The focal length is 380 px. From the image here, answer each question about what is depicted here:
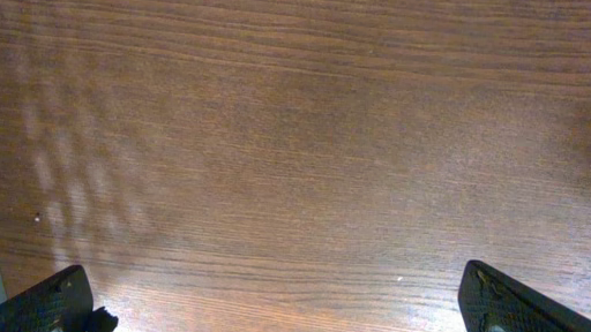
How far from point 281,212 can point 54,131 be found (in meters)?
0.17

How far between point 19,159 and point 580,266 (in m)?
0.41

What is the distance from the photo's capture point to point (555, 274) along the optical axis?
0.869 feet

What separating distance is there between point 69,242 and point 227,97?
17.3 cm

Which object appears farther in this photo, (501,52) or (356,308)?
(356,308)

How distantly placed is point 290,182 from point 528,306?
0.19 m

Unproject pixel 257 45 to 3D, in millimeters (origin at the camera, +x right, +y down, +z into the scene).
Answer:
(-24, -77, 236)

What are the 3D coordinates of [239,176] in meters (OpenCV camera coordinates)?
(-0.039, 0.007, 0.261)

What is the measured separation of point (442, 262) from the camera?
268mm

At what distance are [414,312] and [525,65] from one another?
18.4cm

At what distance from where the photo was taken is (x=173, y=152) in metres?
0.26

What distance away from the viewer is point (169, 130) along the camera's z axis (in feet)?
0.84

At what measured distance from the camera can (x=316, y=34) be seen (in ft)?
0.76

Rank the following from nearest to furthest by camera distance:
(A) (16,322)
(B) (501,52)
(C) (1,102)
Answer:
(A) (16,322) → (B) (501,52) → (C) (1,102)

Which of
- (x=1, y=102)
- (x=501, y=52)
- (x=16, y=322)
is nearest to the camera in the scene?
(x=16, y=322)

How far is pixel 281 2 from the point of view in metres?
0.23

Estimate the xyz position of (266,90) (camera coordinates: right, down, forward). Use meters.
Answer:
(-0.020, -0.050, 0.244)

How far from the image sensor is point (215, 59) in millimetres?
240

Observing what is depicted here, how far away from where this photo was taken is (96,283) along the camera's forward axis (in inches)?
11.54

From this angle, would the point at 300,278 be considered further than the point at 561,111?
Yes

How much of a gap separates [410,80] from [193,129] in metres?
0.15

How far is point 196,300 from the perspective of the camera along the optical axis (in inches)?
11.44

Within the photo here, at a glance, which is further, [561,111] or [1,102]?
[1,102]
